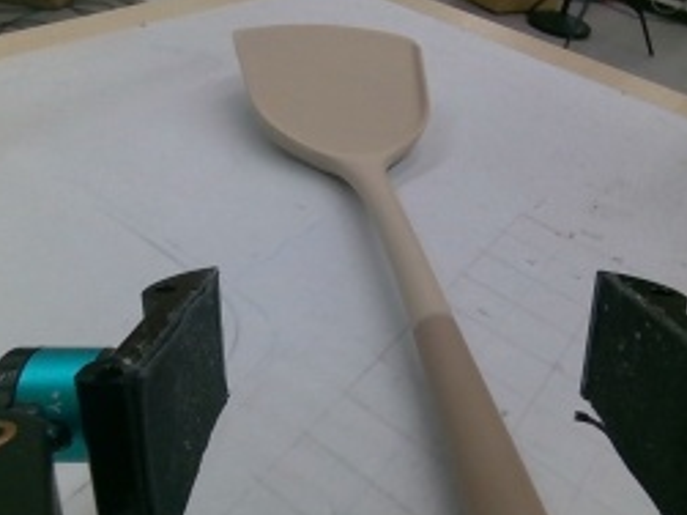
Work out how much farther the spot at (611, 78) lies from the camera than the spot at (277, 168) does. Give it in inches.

6 in

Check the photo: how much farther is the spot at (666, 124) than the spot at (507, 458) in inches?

9 in

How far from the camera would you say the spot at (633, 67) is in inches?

92 in

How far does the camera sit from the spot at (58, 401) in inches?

3 in

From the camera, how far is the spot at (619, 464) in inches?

7 in

